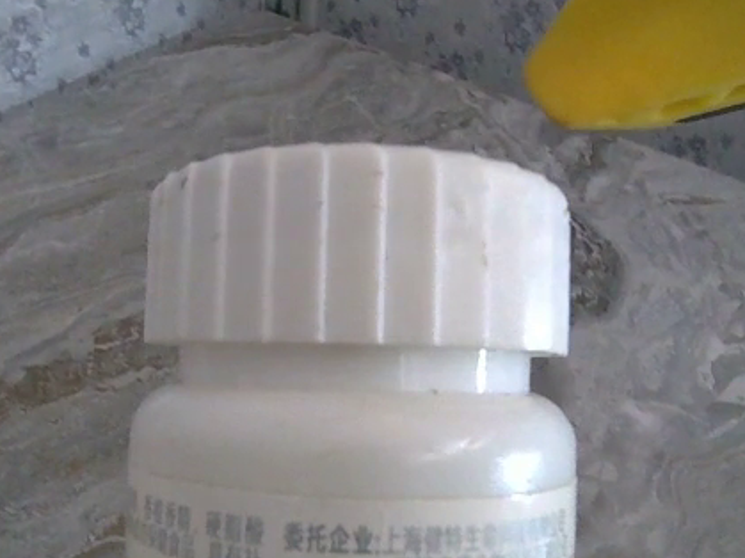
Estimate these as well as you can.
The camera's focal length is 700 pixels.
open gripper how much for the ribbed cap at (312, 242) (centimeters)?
1.5 centimeters
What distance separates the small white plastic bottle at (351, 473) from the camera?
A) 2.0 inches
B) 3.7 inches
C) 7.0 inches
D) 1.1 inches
A
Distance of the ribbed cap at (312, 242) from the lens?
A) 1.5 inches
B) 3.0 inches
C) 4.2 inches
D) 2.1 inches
D
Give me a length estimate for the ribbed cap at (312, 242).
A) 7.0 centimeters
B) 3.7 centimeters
B
